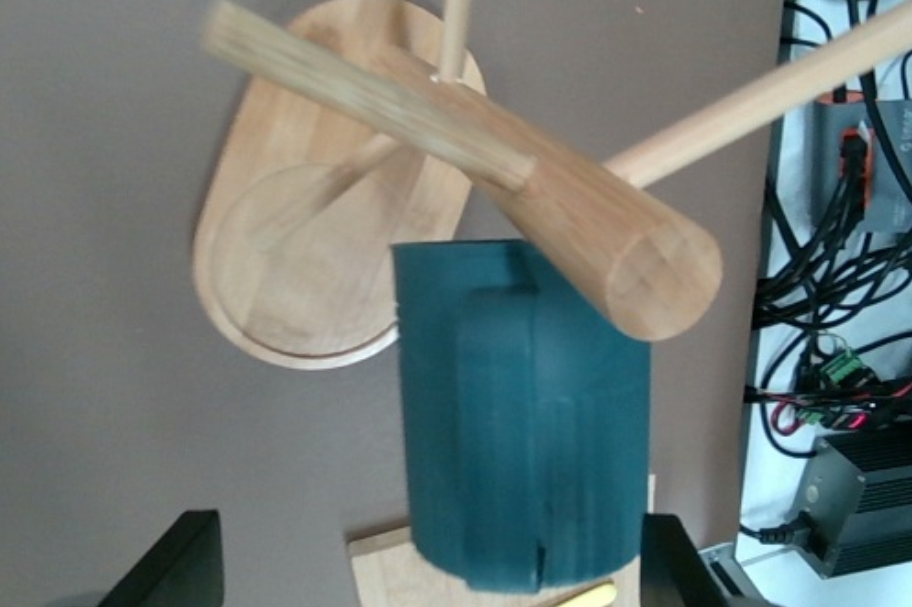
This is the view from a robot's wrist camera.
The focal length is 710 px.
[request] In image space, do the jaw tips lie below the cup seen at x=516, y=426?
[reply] Yes
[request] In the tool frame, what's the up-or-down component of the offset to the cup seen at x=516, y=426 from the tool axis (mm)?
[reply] Up: 27 millimeters
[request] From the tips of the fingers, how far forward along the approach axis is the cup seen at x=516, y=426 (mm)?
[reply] Approximately 11 millimeters
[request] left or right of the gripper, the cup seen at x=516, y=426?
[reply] Right
